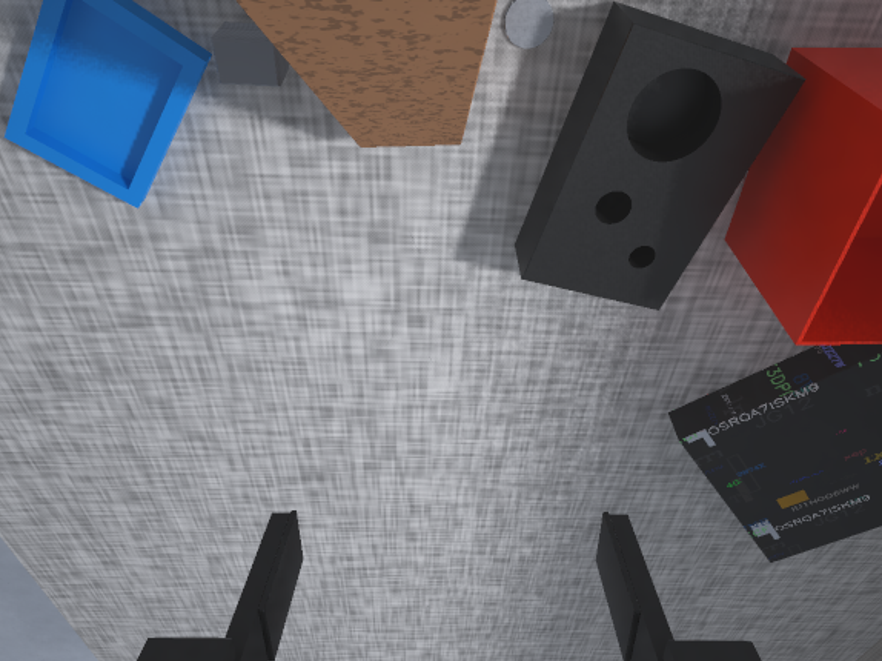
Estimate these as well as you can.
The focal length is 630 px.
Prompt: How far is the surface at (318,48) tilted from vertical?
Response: 31 deg.

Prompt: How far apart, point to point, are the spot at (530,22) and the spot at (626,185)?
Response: 0.088 meters.

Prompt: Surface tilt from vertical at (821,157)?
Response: 0 deg.

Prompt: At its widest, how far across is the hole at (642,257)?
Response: 0.014 meters.

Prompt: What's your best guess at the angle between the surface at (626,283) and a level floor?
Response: 0 deg.

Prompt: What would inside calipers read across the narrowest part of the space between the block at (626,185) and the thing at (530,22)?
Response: 0.023 meters.

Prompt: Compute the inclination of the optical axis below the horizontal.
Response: 51 deg.

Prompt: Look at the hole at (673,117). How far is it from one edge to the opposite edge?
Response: 0.043 meters.

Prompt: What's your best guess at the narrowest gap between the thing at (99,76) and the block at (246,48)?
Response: 0.009 meters.

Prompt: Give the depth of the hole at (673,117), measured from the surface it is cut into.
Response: 0.022 meters.

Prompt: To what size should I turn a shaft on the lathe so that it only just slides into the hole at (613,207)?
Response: 0.019 meters.

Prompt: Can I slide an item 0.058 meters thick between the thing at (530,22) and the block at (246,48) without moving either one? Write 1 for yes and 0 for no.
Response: 1

